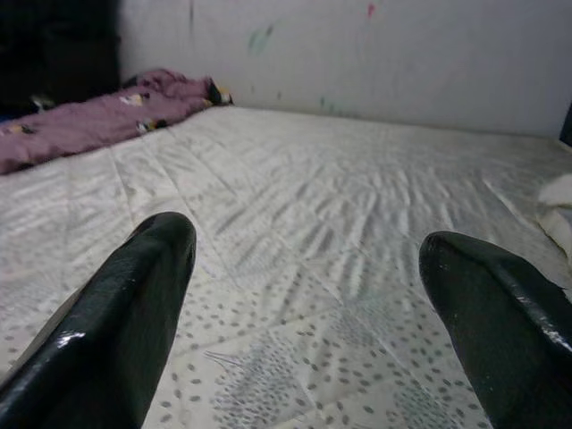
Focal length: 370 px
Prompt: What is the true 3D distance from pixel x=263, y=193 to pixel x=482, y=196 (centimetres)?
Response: Measured in 3D, the distance from pixel x=263, y=193 to pixel x=482, y=196 is 45.3 cm.

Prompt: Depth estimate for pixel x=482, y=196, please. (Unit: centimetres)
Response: Pixel x=482, y=196 is at a depth of 74.9 cm.

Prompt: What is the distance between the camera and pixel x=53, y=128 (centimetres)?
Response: The z-distance from the camera to pixel x=53, y=128 is 100.4 cm.

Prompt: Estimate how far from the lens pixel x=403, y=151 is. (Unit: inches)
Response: In camera coordinates, pixel x=403, y=151 has a depth of 40.1 in.

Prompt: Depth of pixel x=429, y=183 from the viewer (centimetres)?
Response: Pixel x=429, y=183 is at a depth of 79.6 cm.

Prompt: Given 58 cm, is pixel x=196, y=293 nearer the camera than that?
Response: Yes

